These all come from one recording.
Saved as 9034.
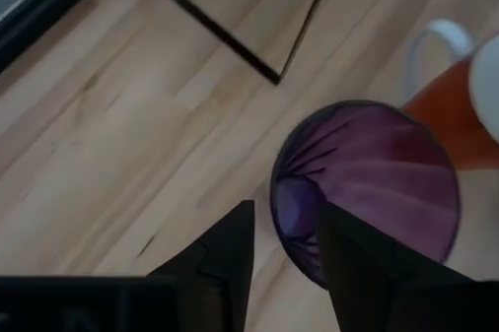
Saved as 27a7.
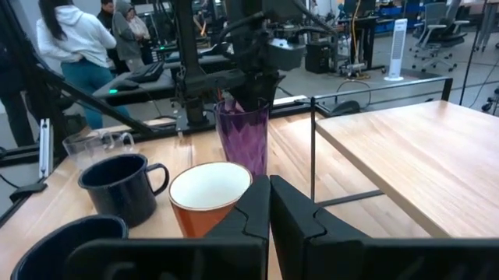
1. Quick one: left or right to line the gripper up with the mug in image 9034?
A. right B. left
A
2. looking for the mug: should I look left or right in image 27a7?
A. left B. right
A
